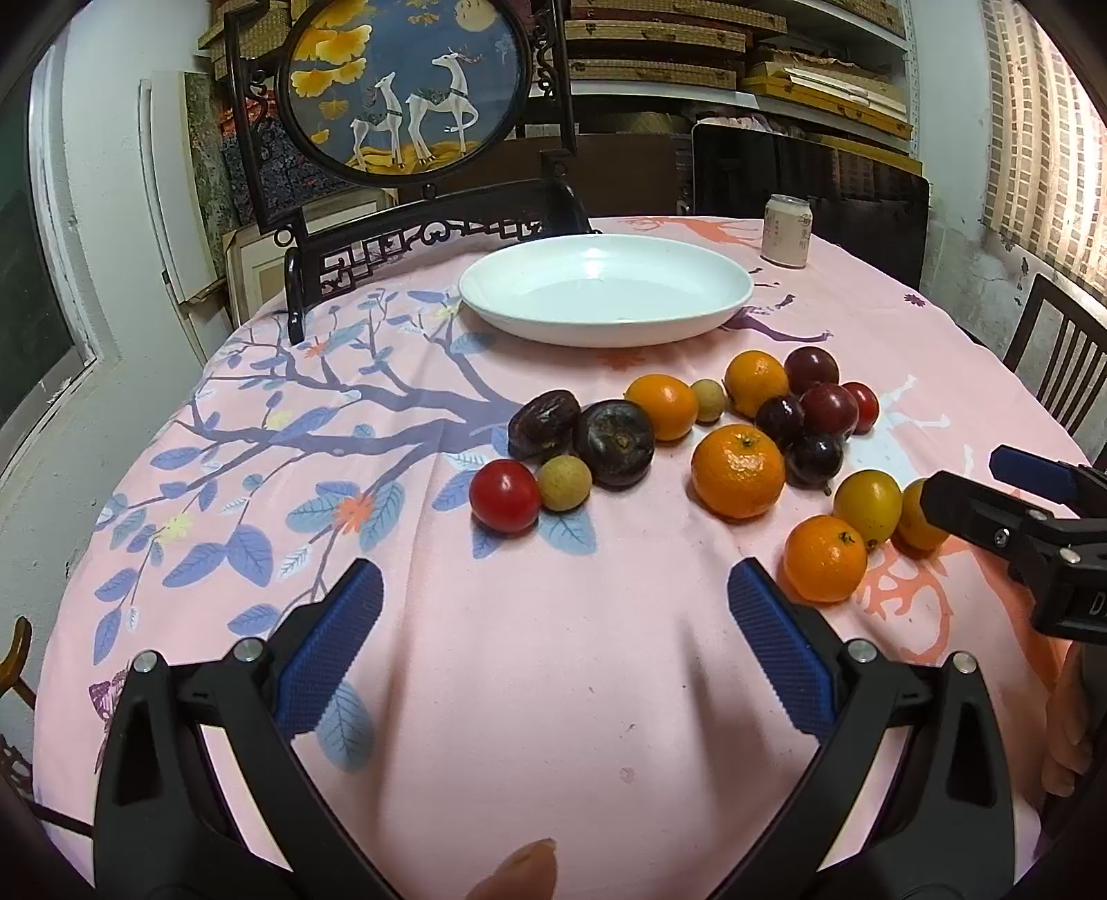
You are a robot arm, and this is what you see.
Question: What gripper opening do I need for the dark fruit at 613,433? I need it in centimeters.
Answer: 4.0cm

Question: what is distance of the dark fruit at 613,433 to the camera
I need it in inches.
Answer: 7.9in

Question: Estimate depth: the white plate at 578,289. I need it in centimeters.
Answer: 38.6cm

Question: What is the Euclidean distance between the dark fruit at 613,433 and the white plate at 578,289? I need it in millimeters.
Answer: 232mm

